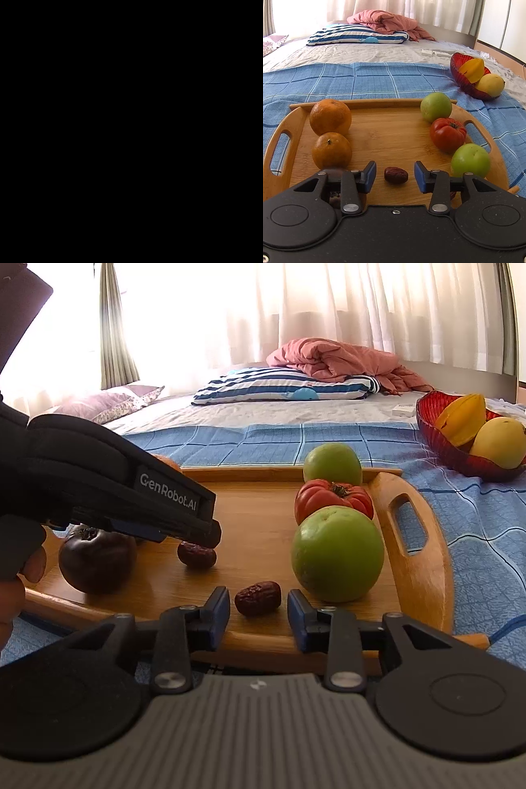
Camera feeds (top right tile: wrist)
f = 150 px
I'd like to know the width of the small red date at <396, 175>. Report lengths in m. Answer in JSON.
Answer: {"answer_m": 0.031}
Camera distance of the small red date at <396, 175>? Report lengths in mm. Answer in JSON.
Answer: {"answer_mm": 178}
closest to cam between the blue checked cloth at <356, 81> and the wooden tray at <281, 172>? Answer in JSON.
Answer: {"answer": "wooden tray"}
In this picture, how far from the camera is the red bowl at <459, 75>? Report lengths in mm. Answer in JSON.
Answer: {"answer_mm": 409}
